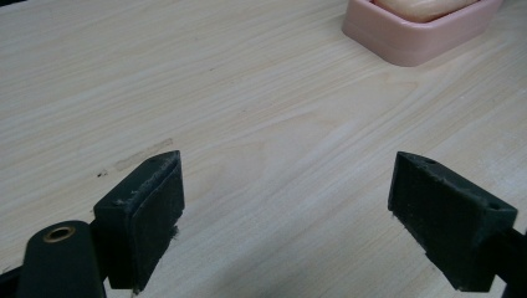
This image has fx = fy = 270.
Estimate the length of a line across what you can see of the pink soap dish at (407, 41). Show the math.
True span ≈ 12.3 cm
Edges: (344, 32), (481, 32)
Apparent span = 481 − 344 = 137 px
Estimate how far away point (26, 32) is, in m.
0.276
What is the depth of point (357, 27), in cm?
24.3
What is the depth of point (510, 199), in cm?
15.3
